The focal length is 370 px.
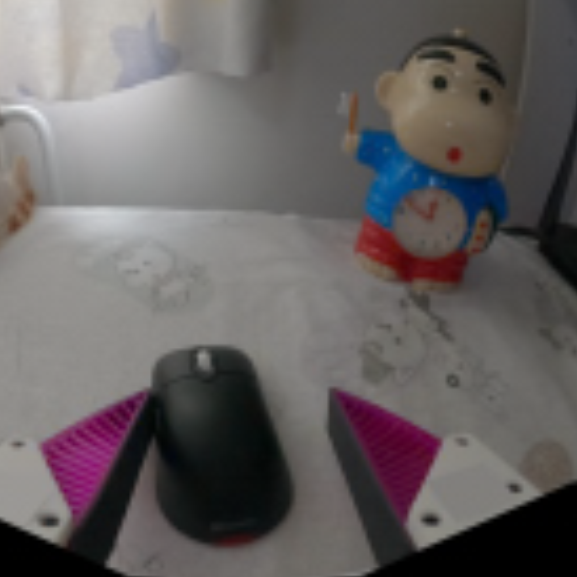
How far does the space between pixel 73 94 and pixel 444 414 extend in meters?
0.531

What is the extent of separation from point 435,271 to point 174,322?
0.747 ft

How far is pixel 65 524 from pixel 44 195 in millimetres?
648

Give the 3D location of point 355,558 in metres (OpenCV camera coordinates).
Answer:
(0.039, 0.138, 0.147)

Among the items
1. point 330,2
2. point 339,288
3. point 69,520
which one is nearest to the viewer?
point 69,520

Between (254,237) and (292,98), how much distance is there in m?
0.303

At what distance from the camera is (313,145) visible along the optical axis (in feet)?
1.891

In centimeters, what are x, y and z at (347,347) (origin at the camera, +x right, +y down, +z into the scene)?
(4.3, 4.3, 26.2)

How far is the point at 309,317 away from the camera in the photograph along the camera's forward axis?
0.919 feet

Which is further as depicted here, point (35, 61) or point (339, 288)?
point (35, 61)

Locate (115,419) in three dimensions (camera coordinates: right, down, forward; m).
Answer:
(-0.065, 0.052, 0.126)

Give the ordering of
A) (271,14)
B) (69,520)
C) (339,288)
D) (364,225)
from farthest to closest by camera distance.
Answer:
(271,14) → (364,225) → (339,288) → (69,520)

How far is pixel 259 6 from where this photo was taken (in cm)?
36.4

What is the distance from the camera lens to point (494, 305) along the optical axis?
0.320 m

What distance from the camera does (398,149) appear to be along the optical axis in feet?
0.938

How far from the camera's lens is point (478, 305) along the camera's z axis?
12.46 inches

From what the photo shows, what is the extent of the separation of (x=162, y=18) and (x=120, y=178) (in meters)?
0.298

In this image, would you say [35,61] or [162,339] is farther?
[35,61]

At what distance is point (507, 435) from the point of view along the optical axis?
0.686 feet

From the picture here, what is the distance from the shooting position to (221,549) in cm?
14.4

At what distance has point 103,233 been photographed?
330 mm

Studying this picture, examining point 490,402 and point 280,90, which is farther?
point 280,90

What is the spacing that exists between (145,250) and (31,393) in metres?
0.173
